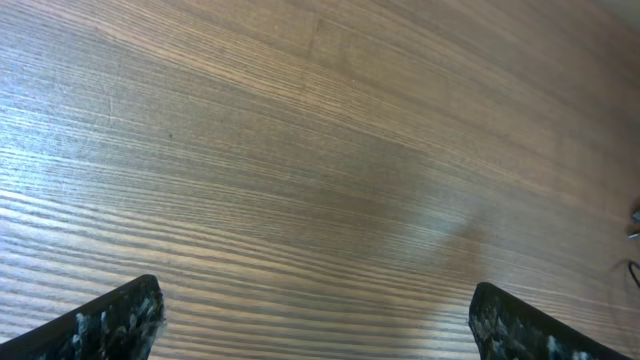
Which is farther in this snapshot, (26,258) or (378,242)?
(378,242)

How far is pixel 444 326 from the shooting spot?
31.6 centimetres

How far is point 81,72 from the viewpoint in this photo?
22.7cm

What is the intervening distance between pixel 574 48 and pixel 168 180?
2.033 feet

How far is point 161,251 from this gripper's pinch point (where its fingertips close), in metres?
0.174

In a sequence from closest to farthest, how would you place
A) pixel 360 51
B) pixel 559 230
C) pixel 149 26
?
pixel 149 26 < pixel 360 51 < pixel 559 230

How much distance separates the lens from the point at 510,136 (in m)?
0.406

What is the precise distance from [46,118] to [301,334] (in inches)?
9.39

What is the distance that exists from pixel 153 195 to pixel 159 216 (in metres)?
0.016

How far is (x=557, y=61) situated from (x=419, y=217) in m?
0.371

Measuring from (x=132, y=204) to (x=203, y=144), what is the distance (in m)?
0.066

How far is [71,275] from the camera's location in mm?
205

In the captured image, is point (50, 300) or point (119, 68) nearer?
point (50, 300)

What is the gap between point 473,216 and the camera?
0.356 m

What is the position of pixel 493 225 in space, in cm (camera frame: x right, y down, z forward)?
(19.6, 5.0, 36.6)

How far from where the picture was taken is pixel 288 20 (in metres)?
0.303

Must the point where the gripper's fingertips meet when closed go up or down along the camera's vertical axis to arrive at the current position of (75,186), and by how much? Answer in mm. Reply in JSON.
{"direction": "up", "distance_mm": 30}

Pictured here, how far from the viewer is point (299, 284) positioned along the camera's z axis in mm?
264

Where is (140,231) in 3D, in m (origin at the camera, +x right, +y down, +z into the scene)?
(-0.126, 0.035, 0.225)

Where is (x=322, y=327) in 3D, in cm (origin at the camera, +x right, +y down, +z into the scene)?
(0.1, 12.0, 26.6)

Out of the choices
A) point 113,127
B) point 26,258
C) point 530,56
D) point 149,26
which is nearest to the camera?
point 26,258

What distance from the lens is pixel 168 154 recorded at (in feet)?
0.789

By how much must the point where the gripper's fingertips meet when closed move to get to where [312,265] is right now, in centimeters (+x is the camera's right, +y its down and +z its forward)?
(-0.6, 3.7, 17.6)

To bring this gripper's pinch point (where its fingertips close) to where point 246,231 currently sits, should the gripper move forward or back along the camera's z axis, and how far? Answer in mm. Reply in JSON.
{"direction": "forward", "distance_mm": 159}

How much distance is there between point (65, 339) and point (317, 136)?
9.77 inches

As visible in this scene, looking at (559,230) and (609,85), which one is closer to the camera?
(559,230)

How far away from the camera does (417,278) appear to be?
1.024 feet
